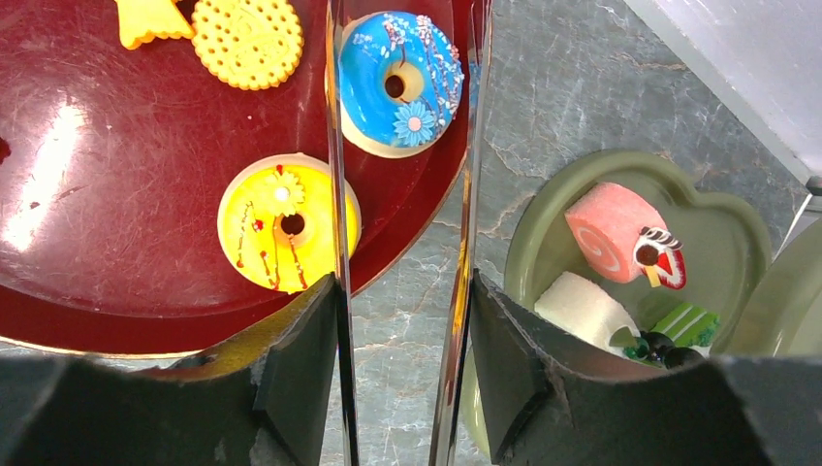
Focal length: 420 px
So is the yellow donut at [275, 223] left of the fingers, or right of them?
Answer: Left
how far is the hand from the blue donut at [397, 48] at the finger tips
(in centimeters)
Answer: ~10.9 cm
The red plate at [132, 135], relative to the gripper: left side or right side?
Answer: Left
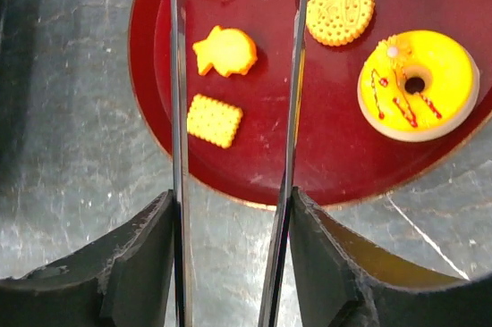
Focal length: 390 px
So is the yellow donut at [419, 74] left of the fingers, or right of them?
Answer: Right
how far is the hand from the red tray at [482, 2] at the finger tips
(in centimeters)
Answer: ~21.7 cm
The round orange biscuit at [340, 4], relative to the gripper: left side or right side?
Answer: Right
